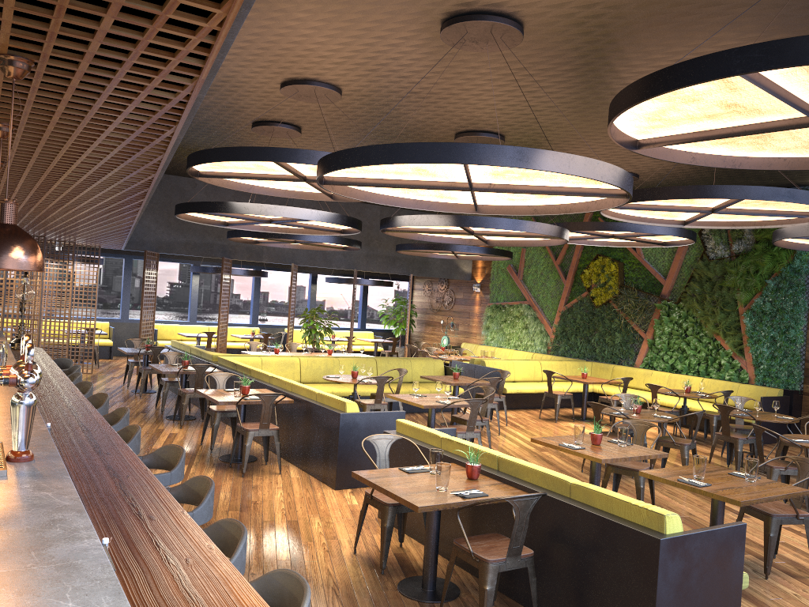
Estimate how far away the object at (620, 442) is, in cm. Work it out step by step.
Opposite edges: (608, 442), (631, 442)
Physical span ≈ 22.8 cm
Span in the image = 631 − 608 = 23 px
Focal length ≈ 700 px
Distance from the camera = focal length × physical span ÷ span in the image = 700 × 22.8 ÷ 23 = 693.9 cm
